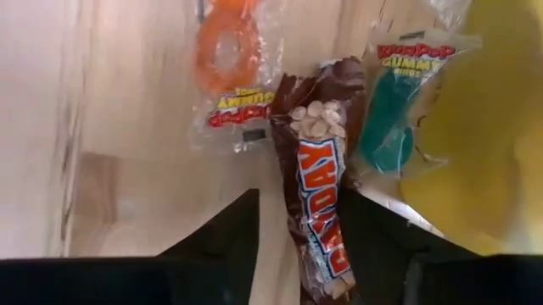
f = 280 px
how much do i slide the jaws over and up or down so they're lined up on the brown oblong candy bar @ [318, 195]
Move 0 cm to the right and 1 cm up to align with the brown oblong candy bar @ [318, 195].
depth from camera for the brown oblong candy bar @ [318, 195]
Roughly 9 cm from the viewpoint.
